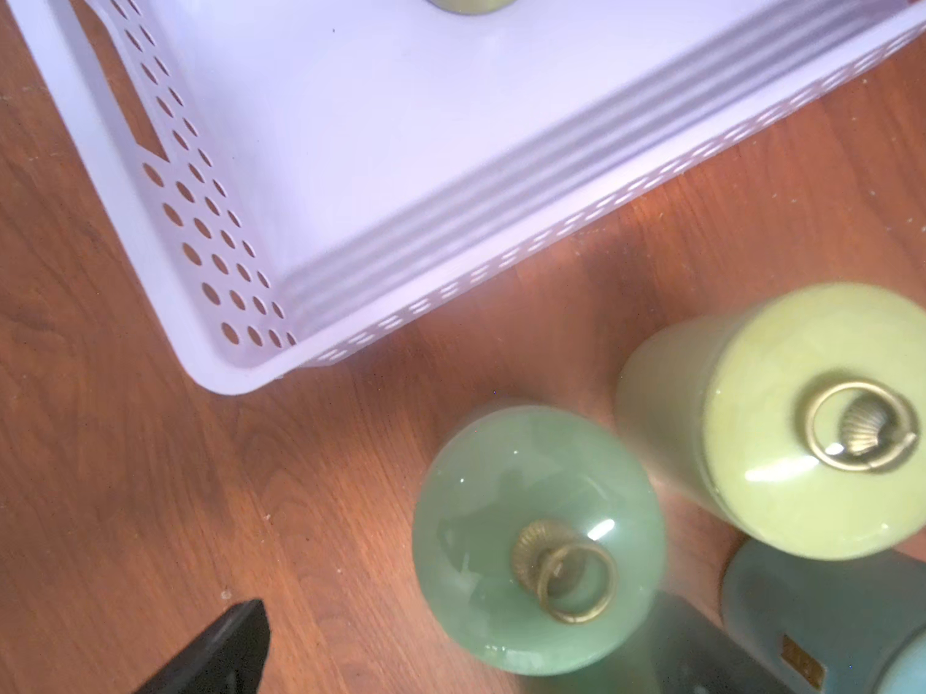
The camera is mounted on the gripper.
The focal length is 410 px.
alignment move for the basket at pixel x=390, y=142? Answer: 3.6 centimetres left; 9.4 centimetres up
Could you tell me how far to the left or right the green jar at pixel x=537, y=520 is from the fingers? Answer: 2.2 centimetres right
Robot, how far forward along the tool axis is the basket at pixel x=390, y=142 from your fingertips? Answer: 17.7 centimetres
